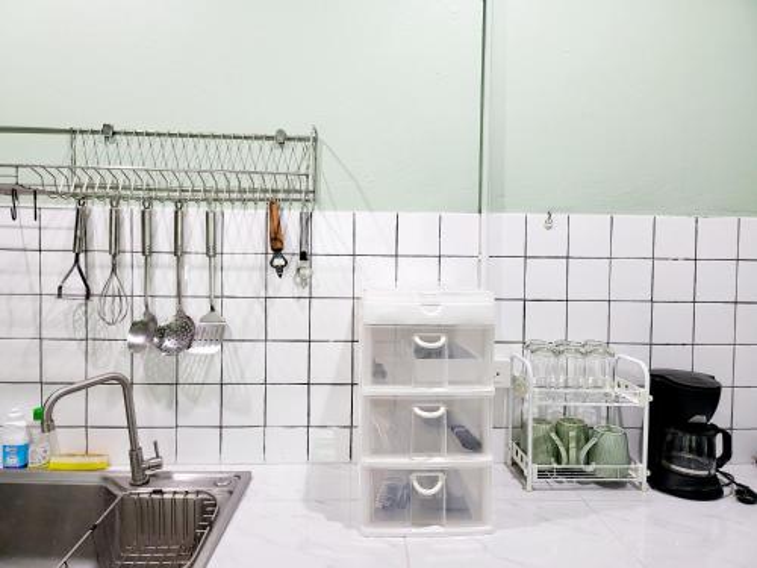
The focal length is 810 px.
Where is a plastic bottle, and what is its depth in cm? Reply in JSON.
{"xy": [38, 441], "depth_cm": 179.3}
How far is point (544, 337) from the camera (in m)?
1.895
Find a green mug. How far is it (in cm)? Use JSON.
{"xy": [609, 452], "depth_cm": 175.4}
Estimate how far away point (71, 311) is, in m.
1.827
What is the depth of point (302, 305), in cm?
185.9
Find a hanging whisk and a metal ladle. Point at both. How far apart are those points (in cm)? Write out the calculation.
Hanging whisk: pixel (114, 284), depth ~ 182.6 cm
Metal ladle: pixel (180, 320), depth ~ 181.2 cm
Offset across the image ~ 17.3 cm
Depth offset = 182.6 - 181.2 = 1.4 cm
Straight-line distance = sqrt(offset across the image**2 + depth offset**2) = sqrt(17.3**2 + 1.4**2) = 17.4 cm
